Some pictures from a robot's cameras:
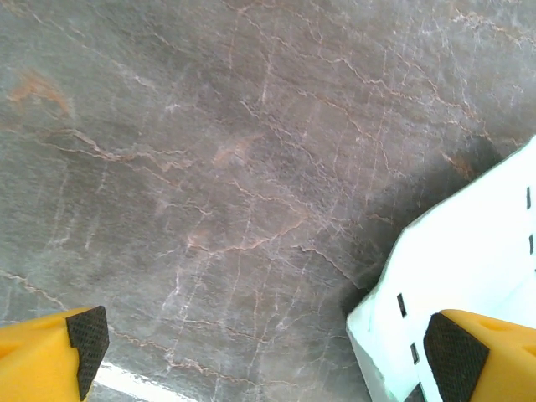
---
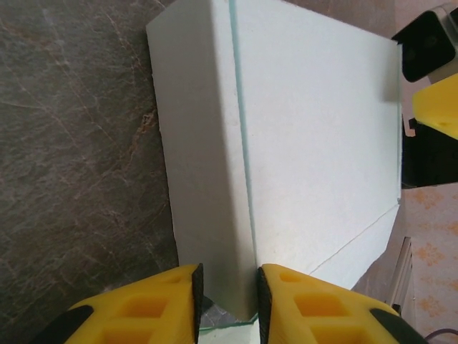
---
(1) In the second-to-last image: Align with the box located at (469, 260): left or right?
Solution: right
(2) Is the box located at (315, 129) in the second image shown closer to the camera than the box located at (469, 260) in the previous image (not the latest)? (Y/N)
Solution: Y
